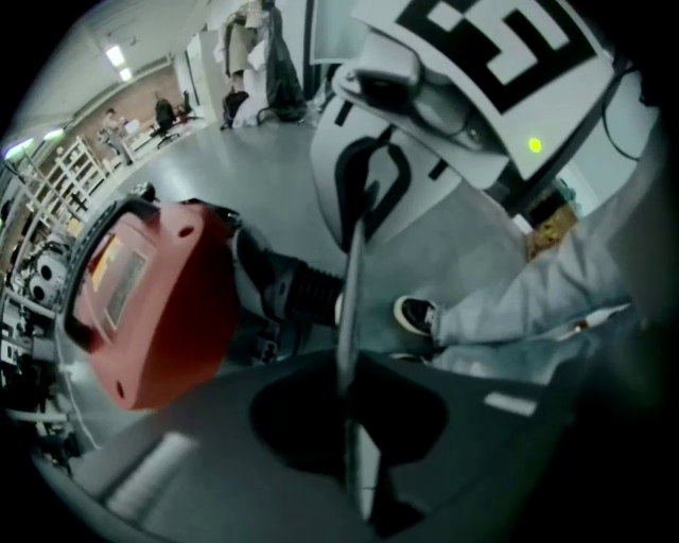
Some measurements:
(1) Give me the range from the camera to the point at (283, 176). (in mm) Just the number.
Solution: 812
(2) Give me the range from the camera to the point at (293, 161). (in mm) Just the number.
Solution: 890
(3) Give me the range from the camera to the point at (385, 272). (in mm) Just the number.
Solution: 584
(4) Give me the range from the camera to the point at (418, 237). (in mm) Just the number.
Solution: 659
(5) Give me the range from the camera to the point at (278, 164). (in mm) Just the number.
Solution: 865
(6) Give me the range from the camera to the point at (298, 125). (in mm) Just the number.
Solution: 1185
